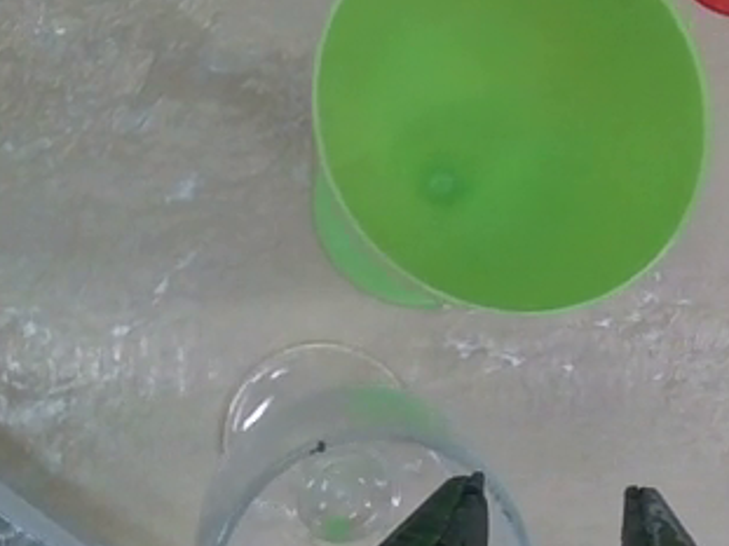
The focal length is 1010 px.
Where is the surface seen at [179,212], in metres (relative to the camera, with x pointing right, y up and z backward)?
(-0.059, 0.020, -0.366)

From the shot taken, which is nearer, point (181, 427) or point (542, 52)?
point (542, 52)

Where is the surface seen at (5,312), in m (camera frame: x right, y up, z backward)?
(-0.112, -0.014, -0.362)

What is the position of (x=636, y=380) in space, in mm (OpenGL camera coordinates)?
(103, -41, -372)

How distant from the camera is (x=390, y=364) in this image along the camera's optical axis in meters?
0.368

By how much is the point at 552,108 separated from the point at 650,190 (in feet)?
0.174

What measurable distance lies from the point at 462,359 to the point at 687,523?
11.0cm

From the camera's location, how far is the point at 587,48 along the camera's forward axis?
0.781 feet

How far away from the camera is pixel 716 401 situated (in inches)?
14.71

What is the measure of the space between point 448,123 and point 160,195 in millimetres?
113

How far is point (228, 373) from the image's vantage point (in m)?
0.364

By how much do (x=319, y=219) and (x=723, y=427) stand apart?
17.2 cm

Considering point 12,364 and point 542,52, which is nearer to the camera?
point 542,52

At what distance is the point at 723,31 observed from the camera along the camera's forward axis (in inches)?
15.00

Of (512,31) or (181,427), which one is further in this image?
(181,427)

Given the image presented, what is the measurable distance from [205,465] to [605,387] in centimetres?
14.5

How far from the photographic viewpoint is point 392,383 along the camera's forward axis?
36.7 cm

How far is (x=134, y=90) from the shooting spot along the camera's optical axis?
0.367 meters

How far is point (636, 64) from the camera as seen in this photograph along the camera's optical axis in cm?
22.6

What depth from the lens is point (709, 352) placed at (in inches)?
14.75

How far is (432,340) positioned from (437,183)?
0.236 ft
